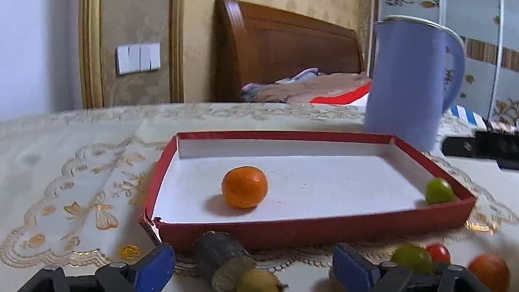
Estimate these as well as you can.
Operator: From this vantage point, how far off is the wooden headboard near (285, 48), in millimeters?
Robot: 1537 mm
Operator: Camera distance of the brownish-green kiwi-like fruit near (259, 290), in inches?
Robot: 6.9 in
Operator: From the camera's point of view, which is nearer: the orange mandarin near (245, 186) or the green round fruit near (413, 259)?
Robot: The green round fruit
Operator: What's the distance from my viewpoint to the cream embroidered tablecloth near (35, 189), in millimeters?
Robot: 295 mm
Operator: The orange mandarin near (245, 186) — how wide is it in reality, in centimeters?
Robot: 4.4 cm
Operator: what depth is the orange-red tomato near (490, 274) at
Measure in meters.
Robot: 0.168 m
